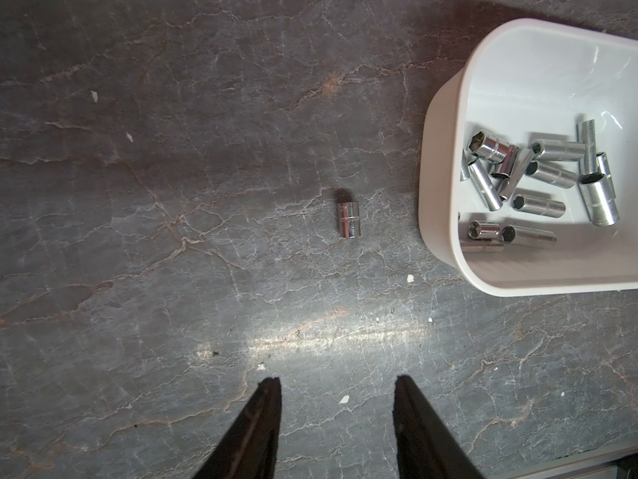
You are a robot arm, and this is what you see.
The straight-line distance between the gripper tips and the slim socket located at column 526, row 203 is 9.5 in.
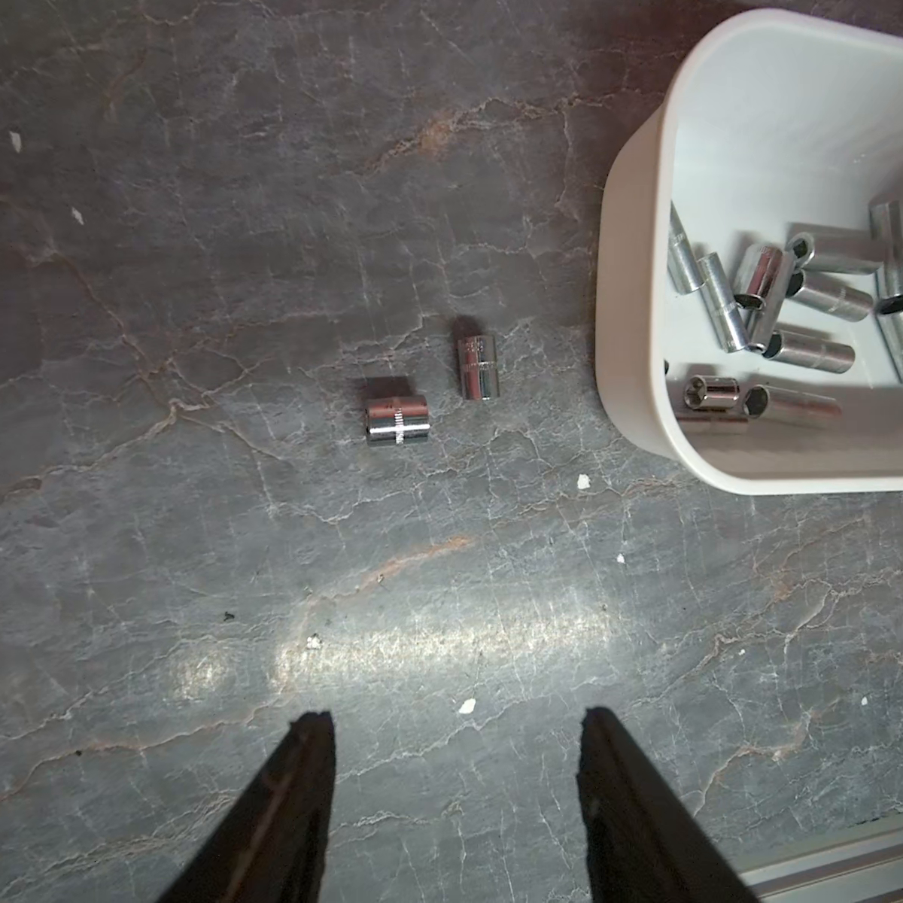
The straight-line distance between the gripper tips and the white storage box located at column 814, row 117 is 11.5 in.
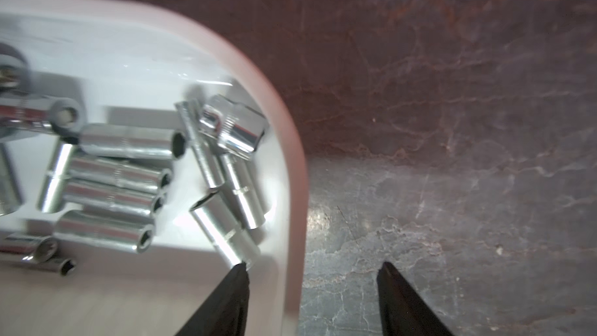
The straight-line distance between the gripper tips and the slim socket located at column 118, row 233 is 4.8 in.
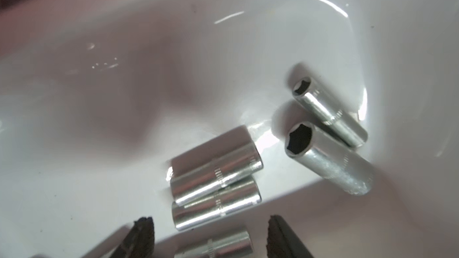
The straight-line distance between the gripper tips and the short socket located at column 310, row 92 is 2.8 in.
